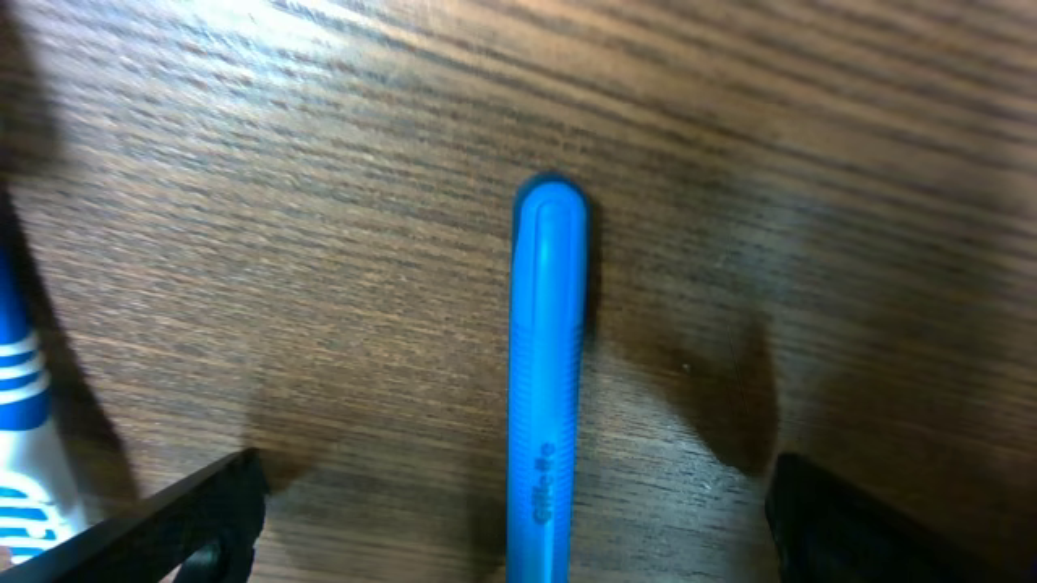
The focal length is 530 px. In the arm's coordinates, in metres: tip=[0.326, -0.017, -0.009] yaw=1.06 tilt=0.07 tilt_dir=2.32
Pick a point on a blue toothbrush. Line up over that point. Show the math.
Blue toothbrush: pixel (548, 237)
Spot straight below the gripper: (513, 478)
Error right in the image ≈ 0.004 m
Error up in the image ≈ 0.048 m
Image right, in the arm's axes = (cos(yaw), sin(yaw)) = (cos(1.06), sin(1.06)) = (0.489, 0.872)
Image up, in the arm's axes = (-sin(yaw), cos(yaw)) = (-0.872, 0.489)
Move = error right × image right + error up × image up = 0.004 × (0.489, 0.872) + 0.048 × (-0.872, 0.489) = (-0.040, 0.027) m
Goal = tip + move = (0.326, -0.017) + (-0.040, 0.027) = (0.286, 0.010) m
Length of the move = √((-0.040)² + 0.027²) = 0.048 m
Lined up before the move (within 0.02 m)? 0.048 ≥ 0.02, so no
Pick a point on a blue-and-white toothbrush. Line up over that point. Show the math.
Blue-and-white toothbrush: pixel (41, 504)
Spot straight below the gripper: (513, 478)
Error right in the image ≈ -0.078 m
Error up in the image ≈ 0.002 m
Image right, in the arm's axes = (cos(yaw), sin(yaw)) = (cos(1.06), sin(1.06)) = (0.489, 0.872)
Image up, in the arm's axes = (-sin(yaw), cos(yaw)) = (-0.872, 0.489)
Move = error right × image right + error up × image up = -0.078 × (0.489, 0.872) + 0.002 × (-0.872, 0.489) = (-0.040, -0.067) m
Goal = tip + move = (0.326, -0.017) + (-0.040, -0.067) = (0.286, -0.084) m
Length of the move = √((-0.040)² + (-0.067)²) = 0.078 m
Lined up before the move (within 0.02 m)? 0.078 ≥ 0.02, so no
